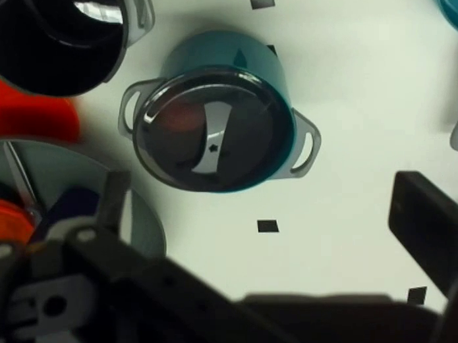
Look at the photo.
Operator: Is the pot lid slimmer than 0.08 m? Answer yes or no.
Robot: no
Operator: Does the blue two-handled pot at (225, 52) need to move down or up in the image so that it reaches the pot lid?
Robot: down
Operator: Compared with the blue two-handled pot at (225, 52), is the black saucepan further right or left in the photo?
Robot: left
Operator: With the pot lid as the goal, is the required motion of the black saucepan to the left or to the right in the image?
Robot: right
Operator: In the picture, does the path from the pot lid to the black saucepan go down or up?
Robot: up
